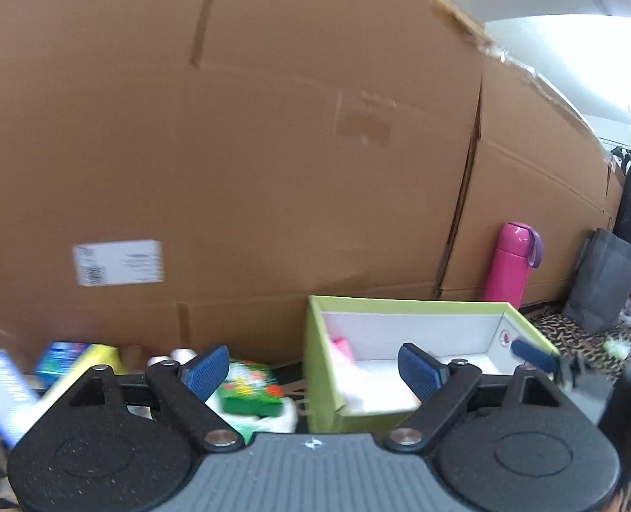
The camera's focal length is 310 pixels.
How far into the scene is the spot at <158, 381>, counting from the camera in centimeters? Number only. 7.8
Say the depth of the spot at <207, 290>. In centimeters, please. Number only. 25.3
closest to cam between the spot at <412, 51> and the spot at <129, 170>? spot at <129, 170>
farther from camera: the spot at <418, 464> or the spot at <109, 359>? spot at <109, 359>
how far away is the spot at <196, 123> from the camera in this shot
In centimeters, please. Number only. 20.2
